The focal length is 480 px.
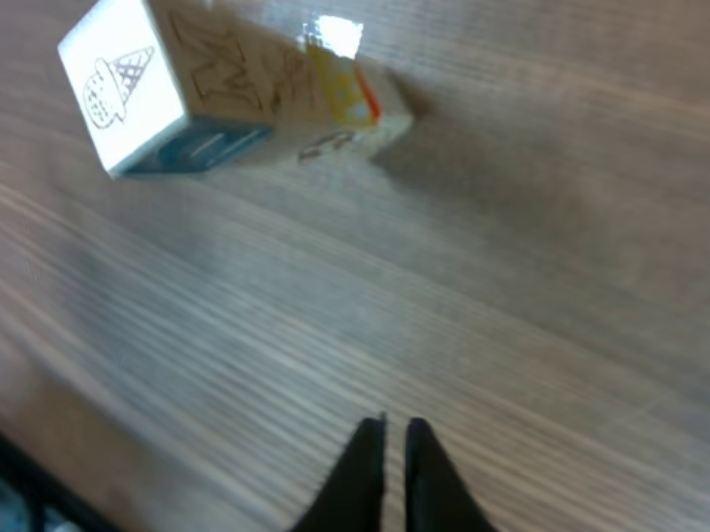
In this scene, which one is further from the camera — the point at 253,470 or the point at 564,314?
the point at 253,470

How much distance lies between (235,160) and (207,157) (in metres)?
0.01

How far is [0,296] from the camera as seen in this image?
0.38m

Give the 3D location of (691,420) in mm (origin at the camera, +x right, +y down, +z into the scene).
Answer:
(123, 56, 164)

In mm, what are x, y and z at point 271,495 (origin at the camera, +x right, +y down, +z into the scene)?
(-47, 132, 278)

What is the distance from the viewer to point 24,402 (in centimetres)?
39.6

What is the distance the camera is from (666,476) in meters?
0.17

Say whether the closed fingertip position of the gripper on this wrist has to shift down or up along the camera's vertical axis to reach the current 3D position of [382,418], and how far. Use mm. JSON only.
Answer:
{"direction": "down", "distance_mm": 39}

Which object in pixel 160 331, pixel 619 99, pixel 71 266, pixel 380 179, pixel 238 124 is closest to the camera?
pixel 238 124

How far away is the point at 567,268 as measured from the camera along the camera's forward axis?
17.6cm

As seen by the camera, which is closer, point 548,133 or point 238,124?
point 238,124

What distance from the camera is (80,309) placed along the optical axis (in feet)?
1.10

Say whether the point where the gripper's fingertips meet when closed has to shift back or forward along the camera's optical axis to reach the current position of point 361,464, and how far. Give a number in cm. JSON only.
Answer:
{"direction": "back", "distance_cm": 2.2}

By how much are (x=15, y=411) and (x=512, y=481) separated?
0.40 m

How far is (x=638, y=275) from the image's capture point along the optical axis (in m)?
0.17

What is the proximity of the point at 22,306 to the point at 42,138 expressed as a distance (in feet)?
0.42

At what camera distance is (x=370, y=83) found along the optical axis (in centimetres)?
17.7

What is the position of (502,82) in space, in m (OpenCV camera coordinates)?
(0.056, -0.070, 0.176)

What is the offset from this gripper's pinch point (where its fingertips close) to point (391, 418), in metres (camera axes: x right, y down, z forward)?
(0.010, 0.038, 0.133)

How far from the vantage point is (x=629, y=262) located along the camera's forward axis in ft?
0.54

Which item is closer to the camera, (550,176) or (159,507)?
(550,176)

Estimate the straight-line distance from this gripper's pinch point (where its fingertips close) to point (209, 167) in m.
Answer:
0.09

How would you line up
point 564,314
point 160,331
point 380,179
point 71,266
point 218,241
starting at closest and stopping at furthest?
point 564,314
point 380,179
point 218,241
point 160,331
point 71,266

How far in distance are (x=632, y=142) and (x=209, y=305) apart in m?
0.22

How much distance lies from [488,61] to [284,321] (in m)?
0.15

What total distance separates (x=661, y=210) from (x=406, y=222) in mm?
97

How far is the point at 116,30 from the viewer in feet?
0.33
